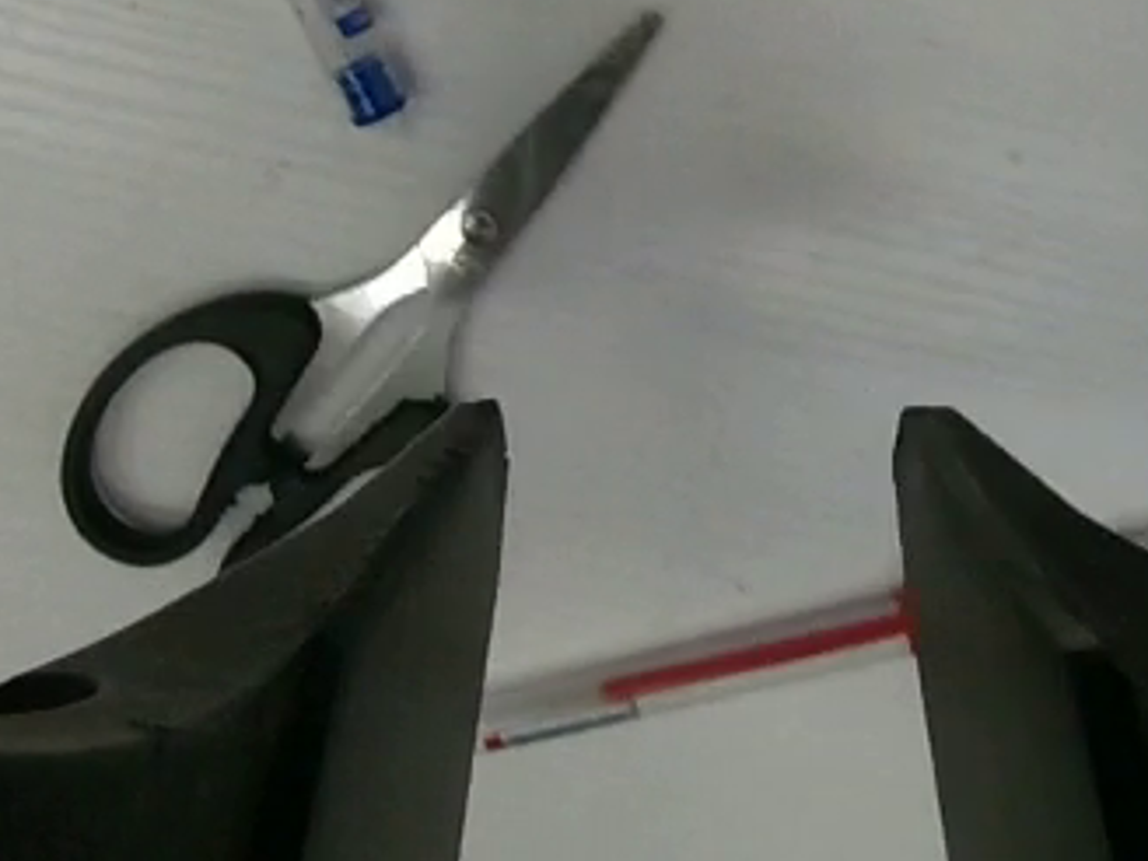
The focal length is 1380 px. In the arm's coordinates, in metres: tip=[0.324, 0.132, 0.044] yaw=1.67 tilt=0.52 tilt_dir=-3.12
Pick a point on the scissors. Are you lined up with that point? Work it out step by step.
Scissors: pixel (330, 330)
Spot straight below the gripper: (680, 267)
Offset right in the picture ≈ -0.052 m
Offset up in the picture ≈ -0.008 m
Picture right, in the arm's axes = (cos(yaw), sin(yaw)) = (cos(1.67), sin(1.67)) = (-0.099, 0.995)
Picture up, in the arm's axes = (-sin(yaw), cos(yaw)) = (-0.995, -0.099)
Move = offset right × picture right + offset up × picture up = -0.052 × (-0.099, 0.995) + (-0.008) × (-0.995, -0.099) = (0.013, -0.051) m
Target = tip + move = (0.324, 0.132) + (0.013, -0.051) = (0.337, 0.081) m
Distance to move = √(0.013² + (-0.051)²) = 0.053 m
Lined up (within 0.02 m)? 0.053 ≥ 0.02, so no
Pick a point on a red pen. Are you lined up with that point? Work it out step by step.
Red pen: pixel (785, 645)
Spot straight below the gripper: (680, 267)
Offset right in the picture ≈ 0.016 m
Offset up in the picture ≈ -0.068 m
Picture right, in the arm's axes = (cos(yaw), sin(yaw)) = (cos(1.67), sin(1.67)) = (-0.099, 0.995)
Picture up, in the arm's axes = (-sin(yaw), cos(yaw)) = (-0.995, -0.099)
Move = offset right × picture right + offset up × picture up = 0.016 × (-0.099, 0.995) + (-0.068) × (-0.995, -0.099) = (0.066, 0.023) m
Target = tip + move = (0.324, 0.132) + (0.066, 0.023) = (0.390, 0.155) m
Distance to move = √(0.066² + 0.023²) = 0.070 m
Lined up (within 0.02 m)? 0.070 ≥ 0.02, so no
